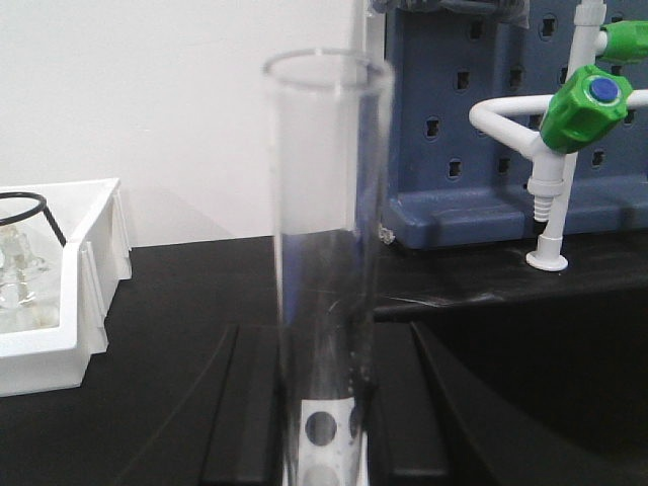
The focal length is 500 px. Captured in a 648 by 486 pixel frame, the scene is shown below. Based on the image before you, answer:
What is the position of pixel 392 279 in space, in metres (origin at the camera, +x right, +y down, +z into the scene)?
(0.076, 0.056, 0.554)

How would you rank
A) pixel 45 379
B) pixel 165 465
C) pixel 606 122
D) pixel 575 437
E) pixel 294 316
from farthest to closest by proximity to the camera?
pixel 575 437
pixel 45 379
pixel 606 122
pixel 294 316
pixel 165 465

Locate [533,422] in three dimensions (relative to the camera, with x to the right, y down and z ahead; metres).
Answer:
(0.032, 0.029, 0.077)

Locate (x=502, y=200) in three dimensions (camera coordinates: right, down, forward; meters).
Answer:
(0.228, -0.036, 0.640)

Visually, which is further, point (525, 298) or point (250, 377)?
point (525, 298)

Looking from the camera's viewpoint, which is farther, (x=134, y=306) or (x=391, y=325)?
(x=134, y=306)

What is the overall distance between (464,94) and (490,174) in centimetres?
11.5

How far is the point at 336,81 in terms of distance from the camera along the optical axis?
0.260 feet

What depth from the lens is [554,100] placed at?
327 mm

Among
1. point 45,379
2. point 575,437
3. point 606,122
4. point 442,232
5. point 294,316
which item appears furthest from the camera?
point 442,232

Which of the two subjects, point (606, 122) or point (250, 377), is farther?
point (606, 122)

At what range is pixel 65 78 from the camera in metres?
0.56

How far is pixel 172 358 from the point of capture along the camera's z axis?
1.434ft

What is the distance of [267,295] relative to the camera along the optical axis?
0.53 m

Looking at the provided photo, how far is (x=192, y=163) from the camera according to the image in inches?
24.49

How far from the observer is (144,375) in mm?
418

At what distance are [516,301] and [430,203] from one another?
0.559 feet

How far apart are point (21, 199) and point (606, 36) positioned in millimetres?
566

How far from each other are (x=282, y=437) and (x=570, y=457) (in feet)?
0.16

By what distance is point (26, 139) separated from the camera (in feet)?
1.90

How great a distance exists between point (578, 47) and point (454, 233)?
0.23m

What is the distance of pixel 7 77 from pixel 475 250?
568mm

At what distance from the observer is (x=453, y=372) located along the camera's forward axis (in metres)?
0.09
